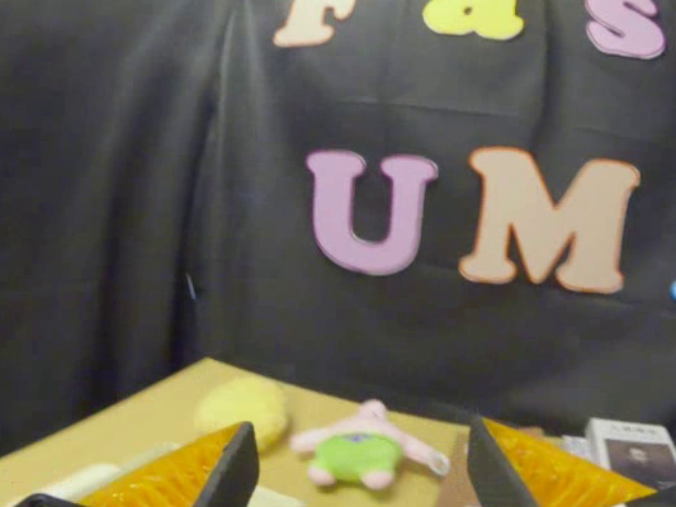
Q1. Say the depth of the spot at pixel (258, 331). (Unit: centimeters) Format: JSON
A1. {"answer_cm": 113}

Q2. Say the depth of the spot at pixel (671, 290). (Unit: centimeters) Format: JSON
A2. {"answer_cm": 67}

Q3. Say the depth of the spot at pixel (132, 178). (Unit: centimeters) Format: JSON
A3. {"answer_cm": 93}

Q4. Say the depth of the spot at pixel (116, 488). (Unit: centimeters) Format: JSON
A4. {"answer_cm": 9}

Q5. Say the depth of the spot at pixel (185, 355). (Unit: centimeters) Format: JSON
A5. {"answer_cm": 116}

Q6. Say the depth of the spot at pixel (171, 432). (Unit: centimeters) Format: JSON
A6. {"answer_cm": 69}

